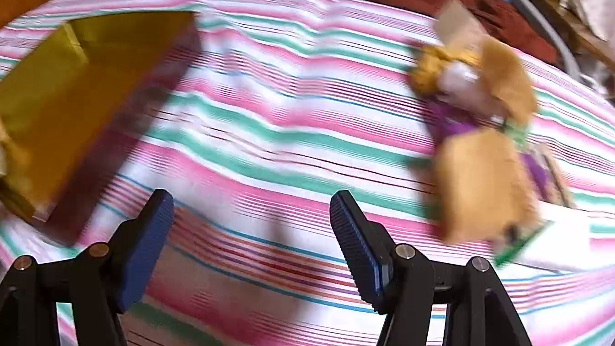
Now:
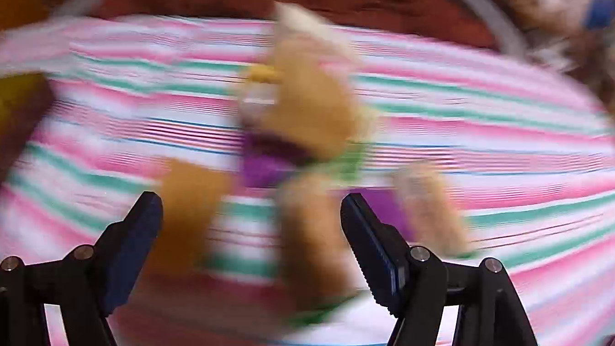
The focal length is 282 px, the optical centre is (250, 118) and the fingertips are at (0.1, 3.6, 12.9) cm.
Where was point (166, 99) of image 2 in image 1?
[333, 62]
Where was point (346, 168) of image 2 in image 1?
[518, 138]
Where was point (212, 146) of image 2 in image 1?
[399, 111]
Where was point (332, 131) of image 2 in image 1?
[527, 106]
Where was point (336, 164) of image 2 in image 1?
[514, 133]
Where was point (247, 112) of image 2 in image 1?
[451, 82]
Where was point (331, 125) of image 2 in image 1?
[529, 101]
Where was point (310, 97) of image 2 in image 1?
[521, 77]
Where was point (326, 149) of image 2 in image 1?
[519, 119]
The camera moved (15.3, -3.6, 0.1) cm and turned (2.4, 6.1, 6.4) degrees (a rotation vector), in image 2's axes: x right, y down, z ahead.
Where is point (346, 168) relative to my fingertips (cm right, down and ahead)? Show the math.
In image 1: (518, 138)
Lens distortion: too large to triangulate
Depth by eye ≈ 19.2 cm
Right of the camera ≈ 6.8 cm
Down from the camera ≈ 3.6 cm
Offset = (right, down, depth) − fingertips = (6.8, 3.6, 19.2) − (0.1, 3.6, 12.9) = (6.7, 0.0, 6.3) cm
Between the fingers? no
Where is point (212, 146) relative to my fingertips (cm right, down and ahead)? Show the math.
In image 1: (399, 111)
Lens distortion: too large to triangulate
Depth by eye ≈ 25.7 cm
Right of the camera = (x − centre x) × depth ÷ focal length = (212 − 250) × 25.7 ÷ 282 = -3.5 cm
Down from the camera = (y − centre y) × depth ÷ focal length = (146 − 118) × 25.7 ÷ 282 = 2.6 cm
Offset = (right, down, depth) − fingertips = (-3.5, 2.6, 25.7) − (0.1, 3.6, 12.9) = (-3.6, -1.0, 12.8) cm
Between the fingers? no
